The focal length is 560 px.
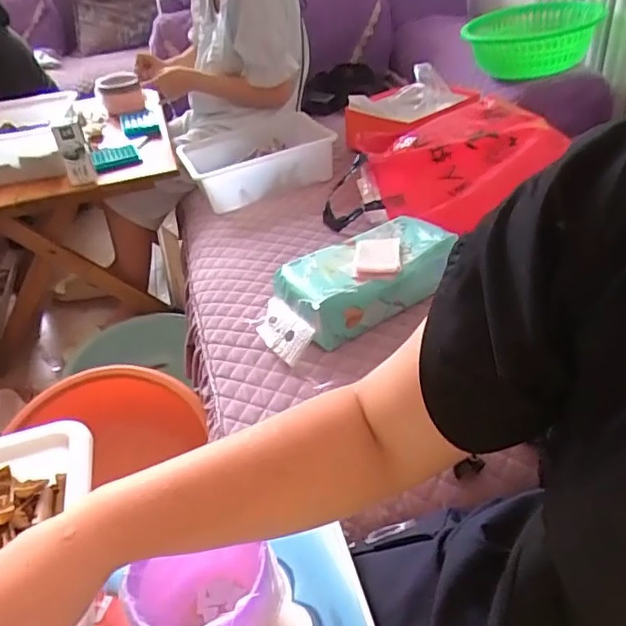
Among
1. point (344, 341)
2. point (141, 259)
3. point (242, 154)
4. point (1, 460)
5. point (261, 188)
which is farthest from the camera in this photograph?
point (141, 259)

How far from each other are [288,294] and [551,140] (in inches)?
26.79

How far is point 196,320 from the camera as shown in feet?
3.305

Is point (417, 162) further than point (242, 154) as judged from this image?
No

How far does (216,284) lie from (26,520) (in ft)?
2.083

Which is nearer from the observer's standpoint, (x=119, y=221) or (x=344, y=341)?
(x=344, y=341)

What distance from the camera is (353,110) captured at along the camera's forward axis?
4.613ft

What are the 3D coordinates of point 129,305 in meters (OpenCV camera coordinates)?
(-0.491, -0.021, 1.514)

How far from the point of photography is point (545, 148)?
1.129 metres

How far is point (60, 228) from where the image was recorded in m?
1.682

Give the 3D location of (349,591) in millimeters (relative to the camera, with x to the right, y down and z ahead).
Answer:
(31, 241, 492)

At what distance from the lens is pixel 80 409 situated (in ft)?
2.979

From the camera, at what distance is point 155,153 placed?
138.5cm

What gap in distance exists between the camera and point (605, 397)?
0.254m

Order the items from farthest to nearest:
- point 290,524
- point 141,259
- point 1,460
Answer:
point 141,259 > point 1,460 > point 290,524

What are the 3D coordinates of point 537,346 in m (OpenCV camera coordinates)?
(0.111, 0.016, 0.277)

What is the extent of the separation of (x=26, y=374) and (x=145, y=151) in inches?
28.59

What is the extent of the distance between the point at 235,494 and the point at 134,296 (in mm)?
1220

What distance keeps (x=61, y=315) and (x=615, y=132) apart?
1.697 metres

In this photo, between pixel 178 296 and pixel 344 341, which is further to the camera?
pixel 178 296

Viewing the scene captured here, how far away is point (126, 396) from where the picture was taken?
3.038 ft

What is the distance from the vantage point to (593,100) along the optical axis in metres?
1.461

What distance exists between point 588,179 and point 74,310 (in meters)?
1.708
